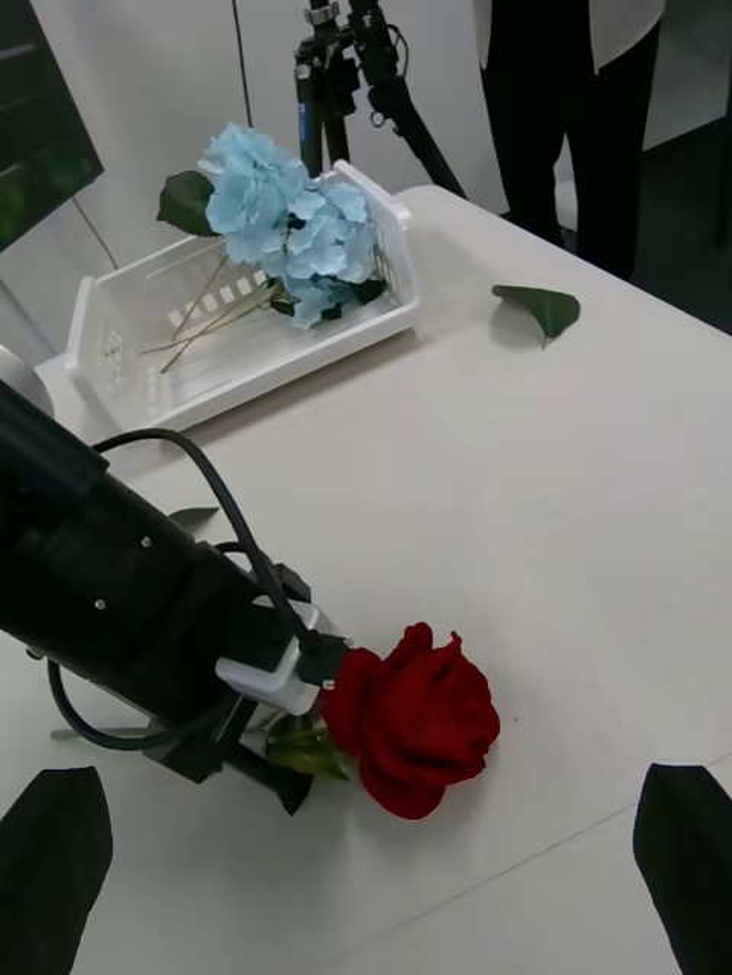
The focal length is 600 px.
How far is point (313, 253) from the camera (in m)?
0.626
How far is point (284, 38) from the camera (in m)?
1.824
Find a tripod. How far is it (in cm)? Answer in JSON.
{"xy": [327, 86], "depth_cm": 100.5}
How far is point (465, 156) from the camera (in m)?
2.196
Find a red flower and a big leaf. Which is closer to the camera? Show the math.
Red flower: at (410, 725), depth: about 28.9 cm
Big leaf: at (183, 201), depth: about 61.7 cm
Depths: 28.9 < 61.7
Closer: red flower
